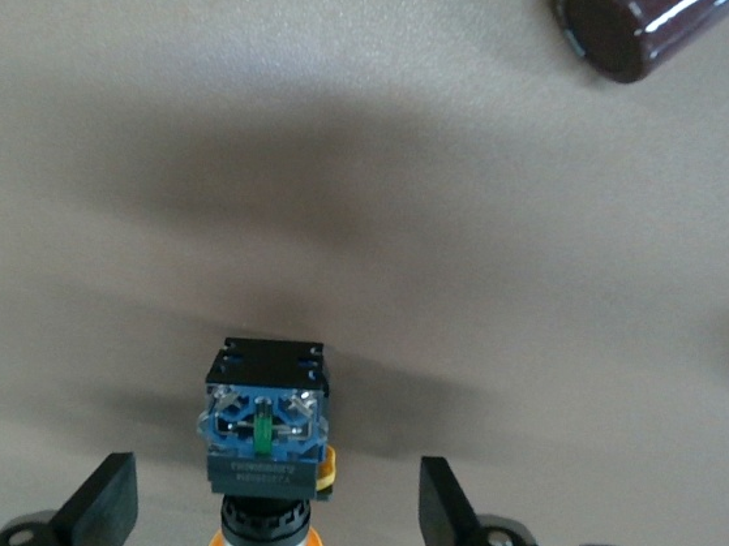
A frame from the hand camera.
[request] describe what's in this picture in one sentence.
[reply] a black and clear blue electrical switch part with a bit of yellow sits between two dark gripper fingers over a plain beige-grey surface, with a shiny dark reddish-brown object in the top right corner.
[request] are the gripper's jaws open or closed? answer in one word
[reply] open
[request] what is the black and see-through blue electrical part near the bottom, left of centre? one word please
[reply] switch
